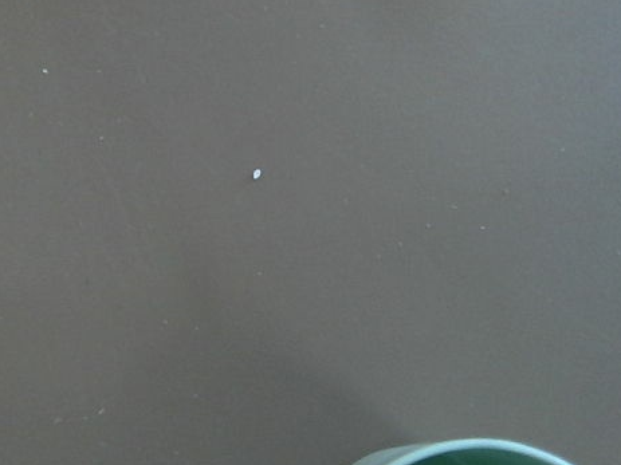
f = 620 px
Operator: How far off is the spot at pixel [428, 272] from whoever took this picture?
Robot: 0.22 meters
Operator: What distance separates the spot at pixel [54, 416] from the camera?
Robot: 0.20 meters
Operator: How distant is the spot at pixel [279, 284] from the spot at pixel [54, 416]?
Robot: 0.08 meters
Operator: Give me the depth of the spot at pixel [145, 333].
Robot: 0.21 meters
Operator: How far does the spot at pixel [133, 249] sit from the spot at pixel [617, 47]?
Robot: 0.19 meters
